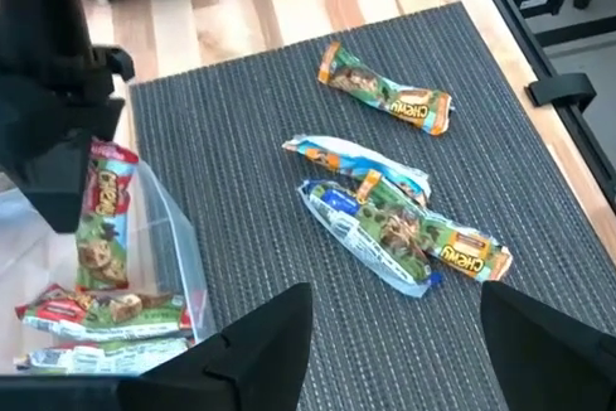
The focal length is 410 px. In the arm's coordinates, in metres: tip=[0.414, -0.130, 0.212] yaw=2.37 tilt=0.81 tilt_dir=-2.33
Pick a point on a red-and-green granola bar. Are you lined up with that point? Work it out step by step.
Red-and-green granola bar: pixel (106, 216)
Where the gripper would land, going straight down: (382, 385)
Gap right in the picture ≈ -0.190 m
Gap up in the picture ≈ 0.103 m
Picture right, in the arm's axes = (cos(yaw), sin(yaw)) = (cos(2.37), sin(2.37)) = (-0.717, 0.697)
Picture up, in the arm's axes = (-sin(yaw), cos(yaw)) = (-0.697, -0.717)
Move = gap right × picture right + gap up × picture up = -0.190 × (-0.717, 0.697) + 0.103 × (-0.697, -0.717) = (0.064, -0.206) m
Goal = tip + move = (0.414, -0.130) + (0.064, -0.206) = (0.478, -0.336) m
Distance to move = √(0.064² + (-0.206)²) = 0.216 m
Lined up (within 0.02 m)? 0.216 ≥ 0.02, so no
